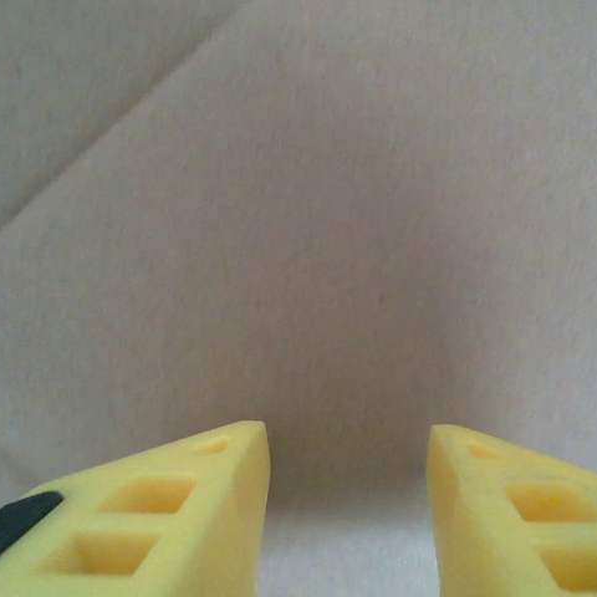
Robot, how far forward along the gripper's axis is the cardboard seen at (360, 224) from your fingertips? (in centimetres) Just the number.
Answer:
1.9
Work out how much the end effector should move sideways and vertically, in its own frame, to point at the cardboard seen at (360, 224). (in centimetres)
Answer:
right 0.1 and up 3.9
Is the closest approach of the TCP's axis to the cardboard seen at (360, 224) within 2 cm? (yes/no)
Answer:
No
